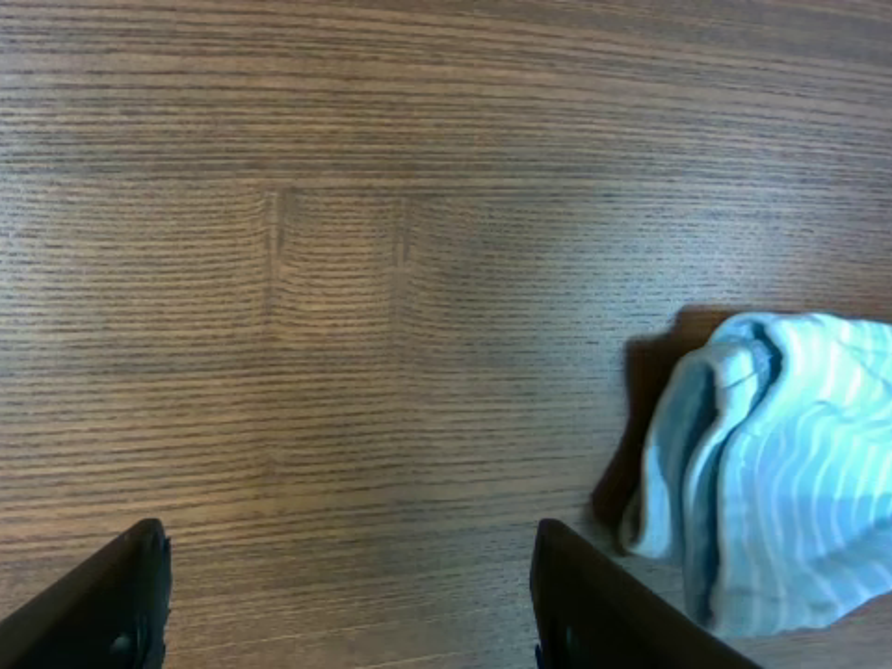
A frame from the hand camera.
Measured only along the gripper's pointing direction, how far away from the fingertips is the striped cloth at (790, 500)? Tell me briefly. 3.4in in the pointing direction.
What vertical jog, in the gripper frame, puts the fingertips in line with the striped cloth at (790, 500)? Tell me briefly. Move 2.6in down.
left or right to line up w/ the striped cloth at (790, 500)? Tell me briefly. Right!
